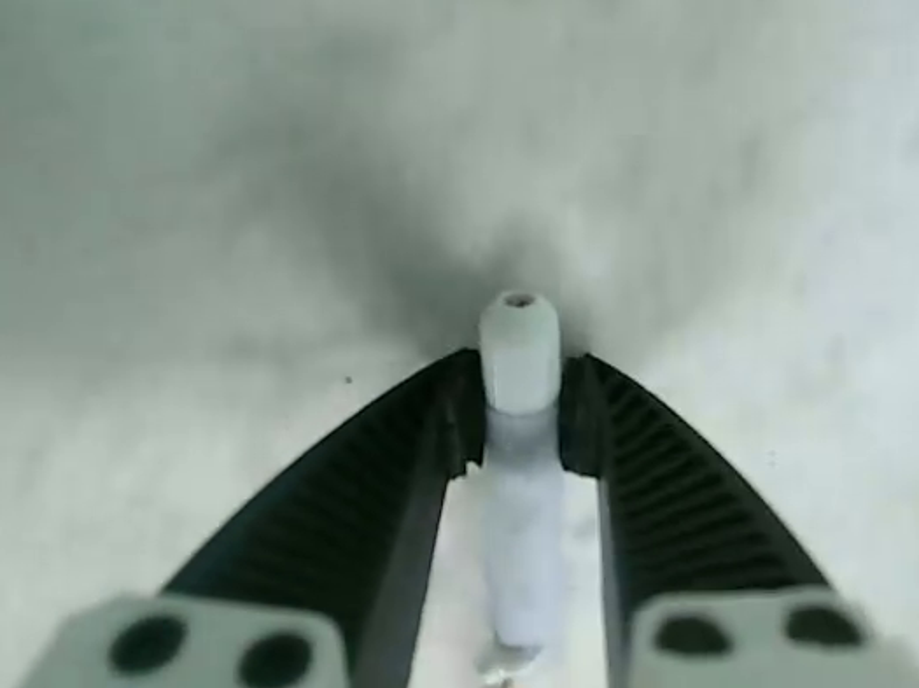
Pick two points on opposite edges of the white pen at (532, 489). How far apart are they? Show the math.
Physical span: about 1.3 cm
Opposite edges: (484, 489), (560, 489)
Span in the image = 560 - 484 = 76 px
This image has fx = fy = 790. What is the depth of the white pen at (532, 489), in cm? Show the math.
Depth = focal length * physical span / span in the image = 790 * 1.3 / 76 = 13.5 cm
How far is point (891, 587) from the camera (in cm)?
16.8
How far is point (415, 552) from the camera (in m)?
0.105
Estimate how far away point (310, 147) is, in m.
0.127
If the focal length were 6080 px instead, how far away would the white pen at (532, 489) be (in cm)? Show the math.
Depth = focal length * physical span / span in the image = 6080 * 1.3 / 76 = 104.0 cm
